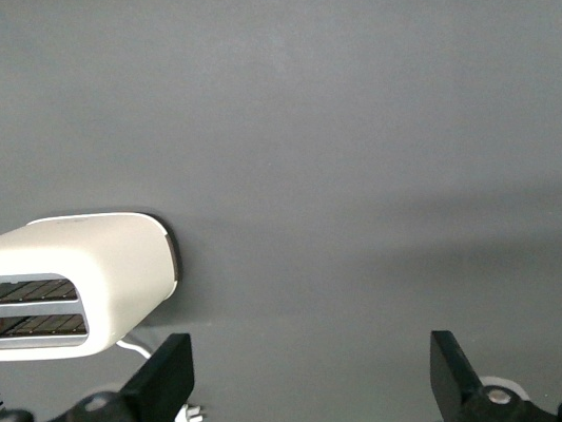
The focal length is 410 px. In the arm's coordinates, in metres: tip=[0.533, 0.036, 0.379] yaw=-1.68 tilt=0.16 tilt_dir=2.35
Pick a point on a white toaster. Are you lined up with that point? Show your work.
White toaster: pixel (94, 279)
Going straight down, the gripper lands at: (361, 188)
Gap right in the picture ~ -0.272 m
Gap up in the picture ~ -0.068 m
Picture right, in the arm's axes = (cos(yaw), sin(yaw)) = (cos(-1.68), sin(-1.68)) = (-0.109, -0.994)
Picture up, in the arm's axes = (-sin(yaw), cos(yaw)) = (0.994, -0.109)
Move = gap right * picture right + gap up * picture up = -0.272 * (-0.109, -0.994) + (-0.068) * (0.994, -0.109) = (-0.038, 0.278) m
Target = tip + move = (0.533, 0.036) + (-0.038, 0.278) = (0.495, 0.314) m
Distance to move = sqrt((-0.038)**2 + 0.278**2) = 0.281 m
Lined up (within 0.02 m)? 0.281 >= 0.02, so no
